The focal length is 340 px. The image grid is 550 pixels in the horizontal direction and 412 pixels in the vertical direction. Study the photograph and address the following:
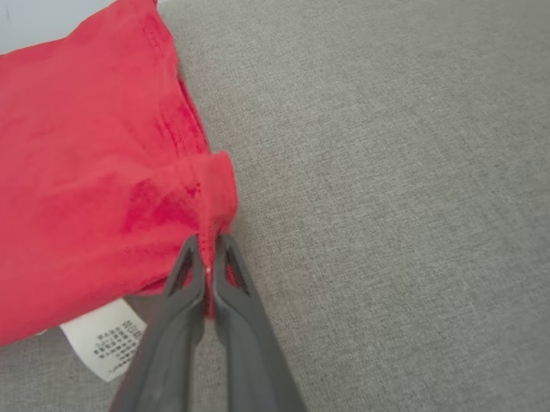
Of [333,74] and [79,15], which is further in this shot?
[79,15]

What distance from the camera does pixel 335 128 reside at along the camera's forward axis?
19.7 centimetres

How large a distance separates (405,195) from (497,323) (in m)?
0.064

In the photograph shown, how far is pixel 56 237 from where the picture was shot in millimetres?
148

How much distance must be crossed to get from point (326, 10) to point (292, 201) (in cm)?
18.2

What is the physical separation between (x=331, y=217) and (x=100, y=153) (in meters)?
0.128

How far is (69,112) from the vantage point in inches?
8.06

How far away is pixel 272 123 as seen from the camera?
20.3cm

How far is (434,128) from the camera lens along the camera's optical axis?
194 mm

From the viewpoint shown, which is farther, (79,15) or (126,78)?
(79,15)

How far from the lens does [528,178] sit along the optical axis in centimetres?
17.4

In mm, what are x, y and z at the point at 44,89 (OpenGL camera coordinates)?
(-161, 83, -223)

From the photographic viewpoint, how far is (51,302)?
0.124 m

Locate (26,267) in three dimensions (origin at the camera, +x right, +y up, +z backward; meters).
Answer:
(-0.113, -0.027, -0.138)

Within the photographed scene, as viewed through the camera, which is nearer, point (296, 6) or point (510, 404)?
point (510, 404)

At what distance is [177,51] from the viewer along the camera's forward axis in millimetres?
262

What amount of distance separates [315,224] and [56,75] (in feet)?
0.710

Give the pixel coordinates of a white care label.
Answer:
(103, 337)
